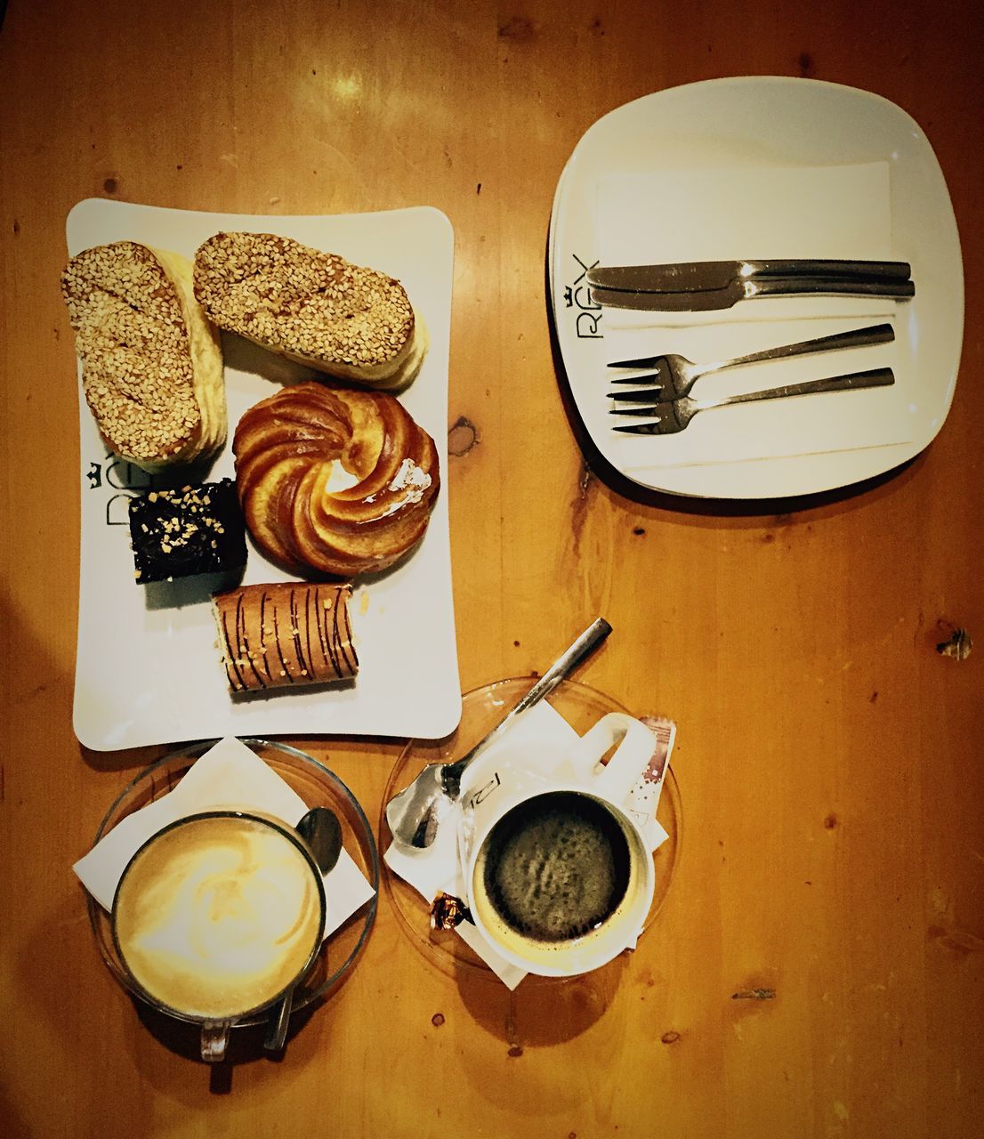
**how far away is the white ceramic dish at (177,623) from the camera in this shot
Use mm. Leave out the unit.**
574

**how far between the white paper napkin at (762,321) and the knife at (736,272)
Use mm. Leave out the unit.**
30

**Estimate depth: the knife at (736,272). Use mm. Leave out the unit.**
580

